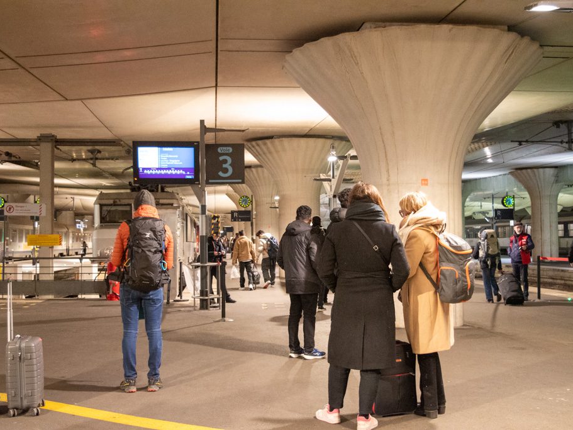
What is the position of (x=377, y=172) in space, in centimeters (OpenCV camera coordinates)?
(145, -68, 932)

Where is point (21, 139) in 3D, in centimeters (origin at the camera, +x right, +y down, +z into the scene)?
(-819, -233, 1787)

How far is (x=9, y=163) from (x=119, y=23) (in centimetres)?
1785

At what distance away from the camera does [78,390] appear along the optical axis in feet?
18.7

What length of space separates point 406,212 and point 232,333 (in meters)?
4.73

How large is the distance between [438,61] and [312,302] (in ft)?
13.5

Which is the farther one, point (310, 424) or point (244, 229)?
point (244, 229)

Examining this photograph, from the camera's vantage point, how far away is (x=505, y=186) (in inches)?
1306

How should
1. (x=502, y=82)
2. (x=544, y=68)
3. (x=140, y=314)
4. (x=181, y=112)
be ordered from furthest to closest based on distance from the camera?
(x=181, y=112), (x=544, y=68), (x=502, y=82), (x=140, y=314)

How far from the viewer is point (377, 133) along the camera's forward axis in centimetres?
924

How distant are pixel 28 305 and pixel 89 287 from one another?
55.7 inches

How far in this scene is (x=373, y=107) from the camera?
911 centimetres

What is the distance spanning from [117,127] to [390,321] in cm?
1364

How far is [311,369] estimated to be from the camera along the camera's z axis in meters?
6.42

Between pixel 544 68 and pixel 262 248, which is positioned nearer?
pixel 544 68

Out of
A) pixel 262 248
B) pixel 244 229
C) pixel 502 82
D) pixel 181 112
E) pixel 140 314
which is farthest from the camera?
pixel 244 229

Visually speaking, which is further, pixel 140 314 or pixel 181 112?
pixel 181 112

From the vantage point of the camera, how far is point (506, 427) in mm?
4439

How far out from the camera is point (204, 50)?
373 inches

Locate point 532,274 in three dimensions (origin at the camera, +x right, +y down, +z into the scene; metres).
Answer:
(9.24, 2.25, 21.92)

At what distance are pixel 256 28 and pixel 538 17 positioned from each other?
4086 millimetres

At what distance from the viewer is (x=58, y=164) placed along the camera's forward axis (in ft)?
80.0

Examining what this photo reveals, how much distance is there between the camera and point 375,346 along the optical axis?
14.0 feet
